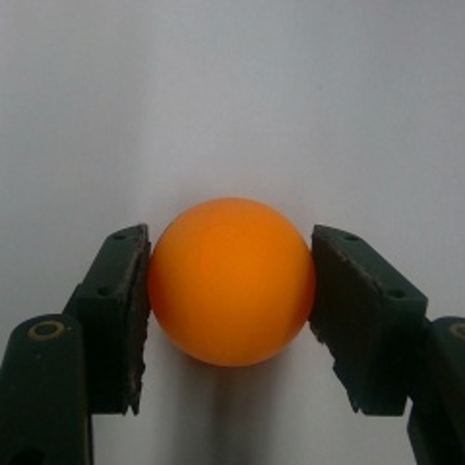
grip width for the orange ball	33 mm
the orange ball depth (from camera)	76 mm
